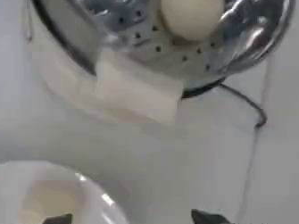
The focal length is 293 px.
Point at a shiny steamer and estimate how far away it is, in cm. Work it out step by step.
Location: (163, 20)
Edge pixels: (31, 52), (272, 52)
Apparent size = 272 - 31 = 241 px
Actual size ~ 28.9 cm
Depth = focal length * actual size / apparent size = 293 * 28.9 / 241 = 35.1 cm
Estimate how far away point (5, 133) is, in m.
0.399
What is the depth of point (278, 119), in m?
0.568
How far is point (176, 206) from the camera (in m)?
0.471
